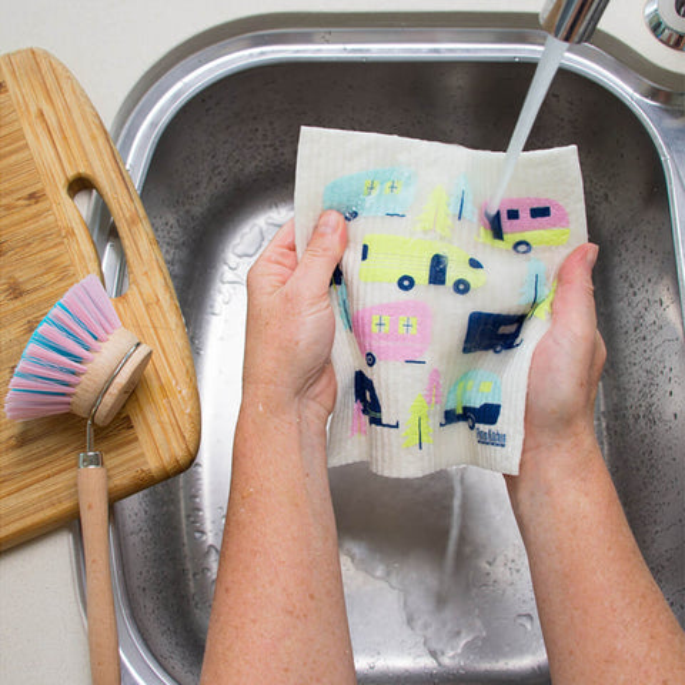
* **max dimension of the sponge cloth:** 200 millimeters.
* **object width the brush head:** 81 millimeters.
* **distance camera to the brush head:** 533 millimeters.
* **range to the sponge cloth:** 567 millimeters.
